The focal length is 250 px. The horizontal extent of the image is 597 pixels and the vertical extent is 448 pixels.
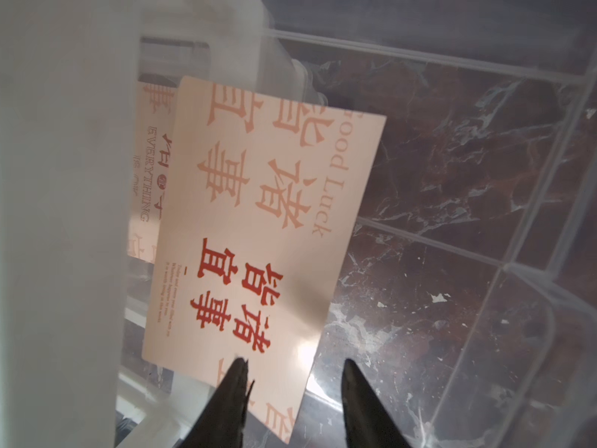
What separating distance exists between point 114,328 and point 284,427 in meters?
0.094

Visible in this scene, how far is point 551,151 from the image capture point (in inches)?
7.72

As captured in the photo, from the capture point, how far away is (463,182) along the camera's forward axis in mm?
215

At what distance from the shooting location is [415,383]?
9.75 inches

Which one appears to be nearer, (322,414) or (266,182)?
(266,182)

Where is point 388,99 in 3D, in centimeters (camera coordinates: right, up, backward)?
(7.9, 10.2, -22.4)

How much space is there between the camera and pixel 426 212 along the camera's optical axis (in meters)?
0.227

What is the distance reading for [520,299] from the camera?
0.213m

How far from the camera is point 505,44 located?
0.644ft

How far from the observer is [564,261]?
0.662 feet

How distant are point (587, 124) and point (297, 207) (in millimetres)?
232

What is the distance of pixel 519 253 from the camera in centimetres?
21.0

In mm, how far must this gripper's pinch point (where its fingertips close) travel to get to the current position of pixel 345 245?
49

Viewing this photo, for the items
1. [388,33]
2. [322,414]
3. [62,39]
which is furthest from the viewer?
[322,414]

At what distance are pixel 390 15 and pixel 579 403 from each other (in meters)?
0.336

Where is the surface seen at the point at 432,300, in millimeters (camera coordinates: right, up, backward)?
(123, -66, -234)

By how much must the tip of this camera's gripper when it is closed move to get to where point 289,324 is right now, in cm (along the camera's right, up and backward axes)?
(-0.2, 0.7, -2.2)

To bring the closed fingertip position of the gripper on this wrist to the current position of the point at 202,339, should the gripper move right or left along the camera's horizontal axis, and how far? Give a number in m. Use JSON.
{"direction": "left", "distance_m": 0.050}

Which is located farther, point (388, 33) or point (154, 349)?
point (388, 33)

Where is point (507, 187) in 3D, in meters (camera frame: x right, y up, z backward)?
(0.168, 0.027, -0.207)

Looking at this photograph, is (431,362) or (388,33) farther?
(431,362)

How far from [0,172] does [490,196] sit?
269mm

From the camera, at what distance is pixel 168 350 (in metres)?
0.140

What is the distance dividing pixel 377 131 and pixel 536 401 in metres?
0.275

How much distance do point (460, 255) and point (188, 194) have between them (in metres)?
0.223

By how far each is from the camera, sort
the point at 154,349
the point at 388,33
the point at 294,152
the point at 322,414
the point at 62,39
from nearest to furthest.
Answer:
the point at 62,39, the point at 294,152, the point at 154,349, the point at 388,33, the point at 322,414

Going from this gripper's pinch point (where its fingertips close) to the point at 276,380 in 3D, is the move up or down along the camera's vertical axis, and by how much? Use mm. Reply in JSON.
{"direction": "down", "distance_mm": 20}
